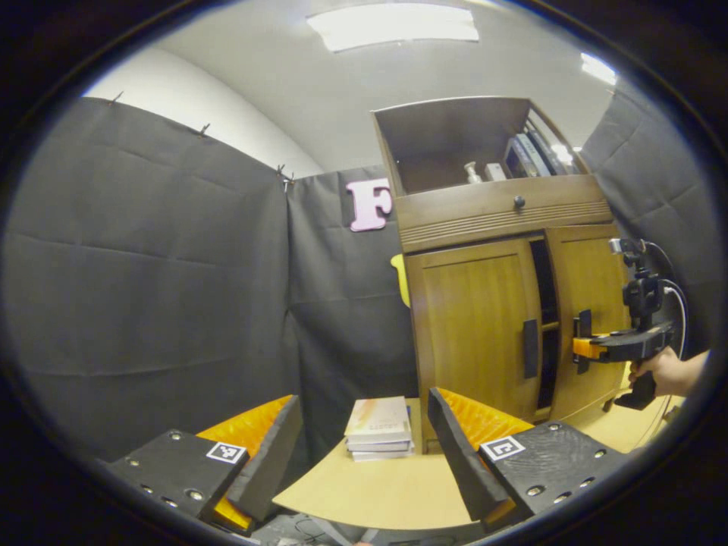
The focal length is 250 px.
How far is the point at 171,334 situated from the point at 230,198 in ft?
1.171

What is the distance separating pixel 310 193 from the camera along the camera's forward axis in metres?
0.519

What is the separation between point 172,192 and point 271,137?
0.699 meters

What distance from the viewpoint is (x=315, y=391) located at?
0.445m

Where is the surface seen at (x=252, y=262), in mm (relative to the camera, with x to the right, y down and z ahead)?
(-231, -25, 464)

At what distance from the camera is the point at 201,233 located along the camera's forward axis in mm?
387

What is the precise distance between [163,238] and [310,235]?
298 mm

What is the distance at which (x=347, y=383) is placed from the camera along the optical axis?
44.3 cm

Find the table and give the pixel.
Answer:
(399, 493)

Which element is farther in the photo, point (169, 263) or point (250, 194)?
point (250, 194)

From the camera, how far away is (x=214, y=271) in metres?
0.390

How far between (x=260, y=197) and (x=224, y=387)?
0.478 metres

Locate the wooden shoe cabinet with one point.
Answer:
(505, 220)

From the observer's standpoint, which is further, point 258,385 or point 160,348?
point 258,385

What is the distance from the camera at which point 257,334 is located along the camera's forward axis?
41.6 cm

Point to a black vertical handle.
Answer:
(530, 349)

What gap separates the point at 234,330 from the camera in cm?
38.5

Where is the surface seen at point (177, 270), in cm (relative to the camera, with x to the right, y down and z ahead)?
(-32.2, -0.6, 32.8)

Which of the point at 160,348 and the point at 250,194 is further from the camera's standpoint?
the point at 250,194

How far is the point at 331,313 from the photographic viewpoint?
462mm
